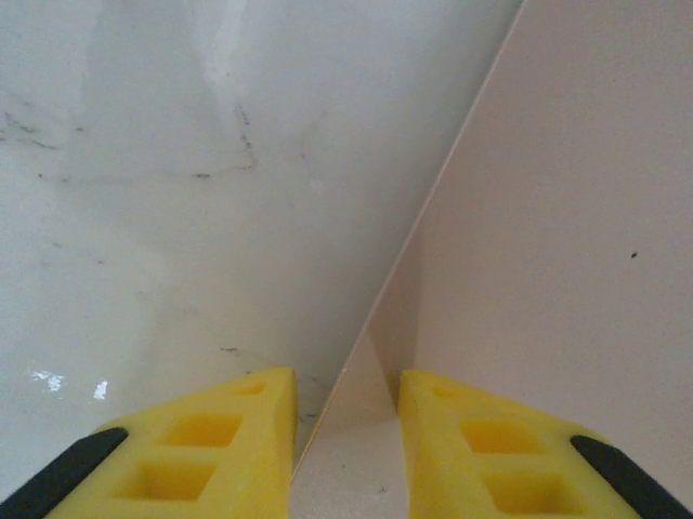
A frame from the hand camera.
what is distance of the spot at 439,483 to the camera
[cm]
6.0 centimetres
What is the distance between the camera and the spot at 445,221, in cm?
9.8 centimetres
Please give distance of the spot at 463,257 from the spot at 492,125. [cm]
3.1 centimetres
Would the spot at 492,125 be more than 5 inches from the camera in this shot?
No
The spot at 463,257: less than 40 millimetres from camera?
No
